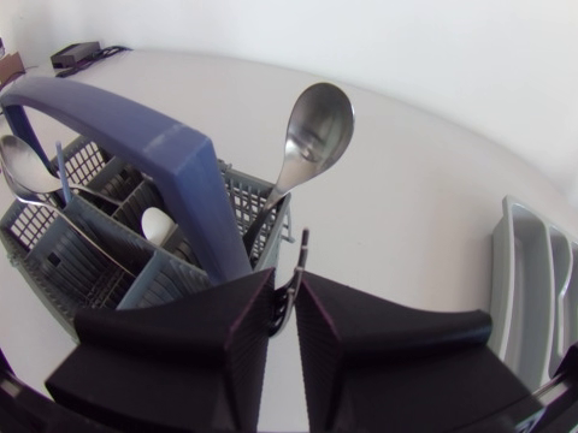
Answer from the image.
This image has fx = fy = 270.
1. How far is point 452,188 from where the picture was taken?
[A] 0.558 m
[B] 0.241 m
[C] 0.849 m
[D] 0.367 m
[D]
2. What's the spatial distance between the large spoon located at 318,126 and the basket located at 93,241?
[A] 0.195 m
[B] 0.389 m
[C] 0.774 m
[A]
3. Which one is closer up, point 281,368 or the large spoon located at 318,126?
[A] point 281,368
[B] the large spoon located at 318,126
[B]
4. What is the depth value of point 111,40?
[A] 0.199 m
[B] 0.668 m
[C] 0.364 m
[B]
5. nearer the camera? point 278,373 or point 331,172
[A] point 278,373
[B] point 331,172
[A]
